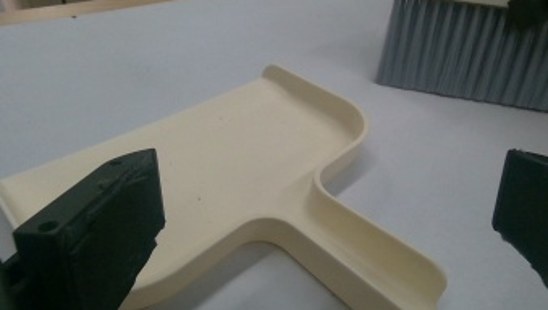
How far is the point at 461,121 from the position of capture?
24.2 cm

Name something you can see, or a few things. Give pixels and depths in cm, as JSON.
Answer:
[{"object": "dustpan", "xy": [231, 149], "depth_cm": 20.0}]

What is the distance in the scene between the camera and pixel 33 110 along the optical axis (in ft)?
0.713

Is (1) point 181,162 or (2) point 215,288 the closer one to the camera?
(2) point 215,288

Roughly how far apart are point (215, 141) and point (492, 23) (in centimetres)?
21.5

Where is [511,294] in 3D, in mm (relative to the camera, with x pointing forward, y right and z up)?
(140, 99, -58)

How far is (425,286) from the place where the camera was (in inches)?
5.21

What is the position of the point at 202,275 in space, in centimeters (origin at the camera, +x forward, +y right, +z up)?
(14.1, -2.8, -4.8)

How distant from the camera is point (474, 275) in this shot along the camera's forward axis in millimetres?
147

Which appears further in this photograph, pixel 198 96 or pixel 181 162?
pixel 198 96

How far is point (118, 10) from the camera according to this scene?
354mm

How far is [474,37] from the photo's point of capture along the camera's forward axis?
0.251 metres

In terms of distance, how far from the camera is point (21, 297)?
0.057 m

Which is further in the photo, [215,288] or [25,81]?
[25,81]

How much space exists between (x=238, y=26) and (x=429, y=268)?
0.293 meters

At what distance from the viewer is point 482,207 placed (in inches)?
7.03

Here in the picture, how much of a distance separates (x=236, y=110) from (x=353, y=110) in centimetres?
7.5

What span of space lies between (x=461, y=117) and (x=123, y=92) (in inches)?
9.33
